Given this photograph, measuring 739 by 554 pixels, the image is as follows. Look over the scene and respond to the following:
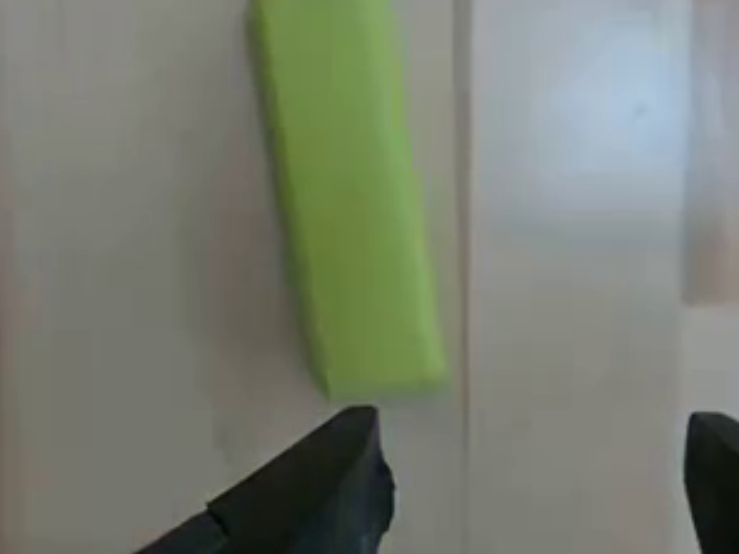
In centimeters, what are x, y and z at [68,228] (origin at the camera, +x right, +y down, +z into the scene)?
(-5.9, -1.0, 17.0)

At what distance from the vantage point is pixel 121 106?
0.549 ft

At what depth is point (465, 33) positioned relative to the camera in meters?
0.161

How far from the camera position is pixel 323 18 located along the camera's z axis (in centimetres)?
15.0

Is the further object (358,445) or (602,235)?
(602,235)

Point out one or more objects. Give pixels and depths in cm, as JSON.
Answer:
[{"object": "green bar", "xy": [350, 213], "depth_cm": 15.2}]

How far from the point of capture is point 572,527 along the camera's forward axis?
0.168 metres

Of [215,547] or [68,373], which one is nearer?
[215,547]

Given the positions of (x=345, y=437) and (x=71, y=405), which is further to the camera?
(x=71, y=405)

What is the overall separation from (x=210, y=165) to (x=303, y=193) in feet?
0.083

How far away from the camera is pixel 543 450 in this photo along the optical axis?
167 mm

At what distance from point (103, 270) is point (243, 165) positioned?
3.5cm

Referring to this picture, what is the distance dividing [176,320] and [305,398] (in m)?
0.030

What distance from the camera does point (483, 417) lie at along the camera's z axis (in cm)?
16.7

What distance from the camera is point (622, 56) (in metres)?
0.159

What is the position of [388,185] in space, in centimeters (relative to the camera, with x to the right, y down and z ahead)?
(0.4, -1.7, 15.1)

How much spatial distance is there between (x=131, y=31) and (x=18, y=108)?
2.7 cm

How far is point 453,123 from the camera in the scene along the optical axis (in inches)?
6.42
